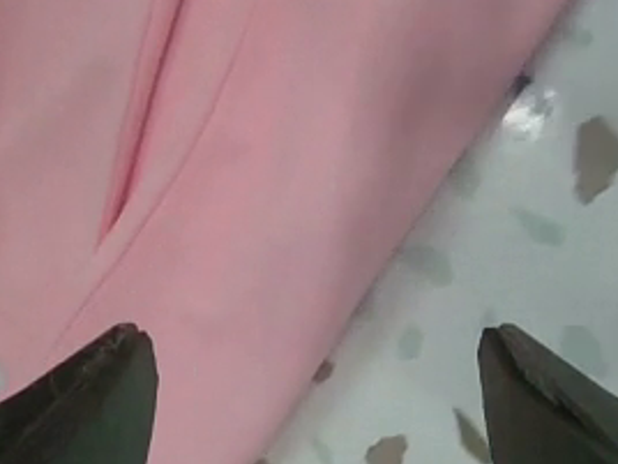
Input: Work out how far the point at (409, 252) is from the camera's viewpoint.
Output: 9.9 inches
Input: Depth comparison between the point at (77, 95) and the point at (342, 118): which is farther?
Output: the point at (77, 95)
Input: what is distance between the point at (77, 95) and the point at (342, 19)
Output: 4.4 inches
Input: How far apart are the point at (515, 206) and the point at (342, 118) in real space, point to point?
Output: 2.0 inches
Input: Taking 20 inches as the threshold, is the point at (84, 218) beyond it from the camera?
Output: no
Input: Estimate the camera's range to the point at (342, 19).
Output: 9.3 inches
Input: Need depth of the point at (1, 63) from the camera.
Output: 12.7 inches
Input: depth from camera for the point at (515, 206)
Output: 9.0 inches
